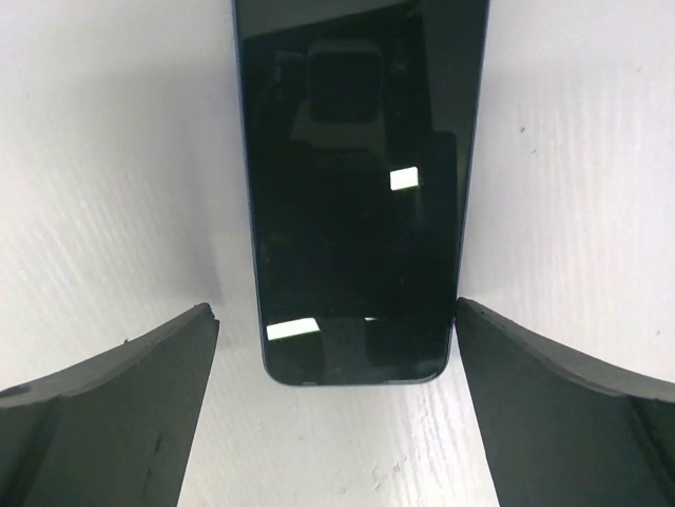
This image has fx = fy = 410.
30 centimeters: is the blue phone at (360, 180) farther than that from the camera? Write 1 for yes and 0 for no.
0
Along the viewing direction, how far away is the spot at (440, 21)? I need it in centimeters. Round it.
It's about 11 centimeters away.
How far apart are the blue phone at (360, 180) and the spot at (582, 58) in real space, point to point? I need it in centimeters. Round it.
The distance is about 8 centimeters.
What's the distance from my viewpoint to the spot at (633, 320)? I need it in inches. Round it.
Close to 6 inches.
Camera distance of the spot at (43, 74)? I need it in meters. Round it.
Close to 0.12 meters.
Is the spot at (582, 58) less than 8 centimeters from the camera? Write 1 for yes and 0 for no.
0
